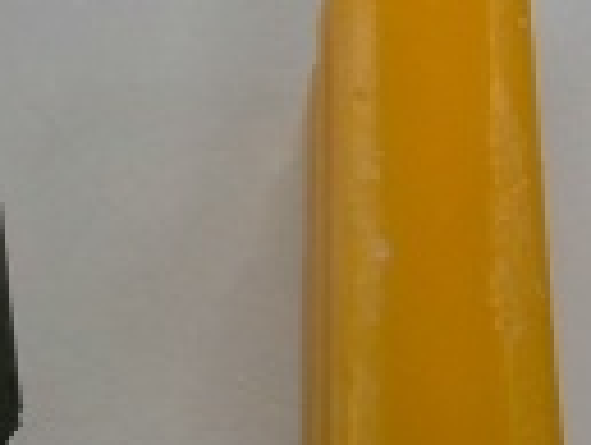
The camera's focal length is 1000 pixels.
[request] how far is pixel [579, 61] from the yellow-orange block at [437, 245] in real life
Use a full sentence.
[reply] Between the yellow-orange block at [437, 245] and pixel [579, 61], the distance is 10.4cm.
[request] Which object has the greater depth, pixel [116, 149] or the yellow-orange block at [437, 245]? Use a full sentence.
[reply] Given pixel [116, 149] and the yellow-orange block at [437, 245], the farther one from the lens is pixel [116, 149].
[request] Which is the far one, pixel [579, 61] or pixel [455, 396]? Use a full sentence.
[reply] As for pixel [579, 61] and pixel [455, 396], the farther away is pixel [579, 61].
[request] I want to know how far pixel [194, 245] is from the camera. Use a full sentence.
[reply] Pixel [194, 245] lies at roughly 20.4cm from the camera.
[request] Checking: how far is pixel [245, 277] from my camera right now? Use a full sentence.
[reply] The camera is separated from pixel [245, 277] by 20.2cm.
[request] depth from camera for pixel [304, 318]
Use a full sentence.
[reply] From the lens, pixel [304, 318] is about 19.9cm away.
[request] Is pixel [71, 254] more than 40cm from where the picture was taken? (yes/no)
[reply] No.
